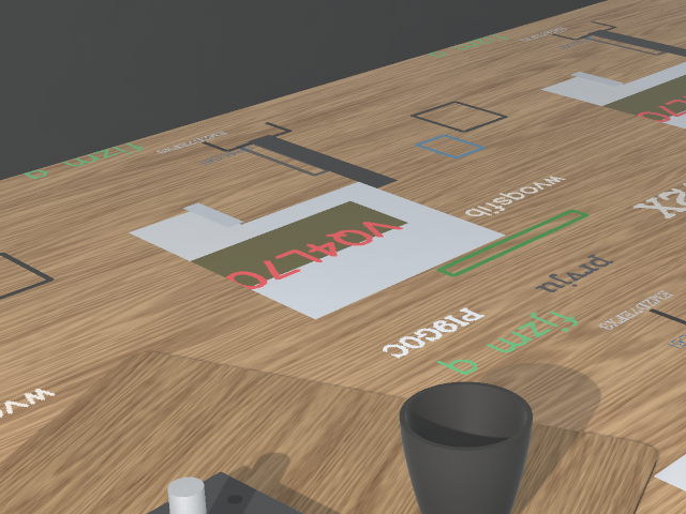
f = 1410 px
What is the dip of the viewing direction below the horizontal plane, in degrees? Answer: 24
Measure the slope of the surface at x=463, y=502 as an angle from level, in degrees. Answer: 78
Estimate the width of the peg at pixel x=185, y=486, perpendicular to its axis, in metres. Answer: 0.012
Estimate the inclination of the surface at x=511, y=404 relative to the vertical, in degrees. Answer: 5
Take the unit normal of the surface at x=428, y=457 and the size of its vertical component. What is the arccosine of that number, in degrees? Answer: 85
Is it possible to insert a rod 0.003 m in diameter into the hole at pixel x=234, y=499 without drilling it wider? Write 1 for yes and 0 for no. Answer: 1
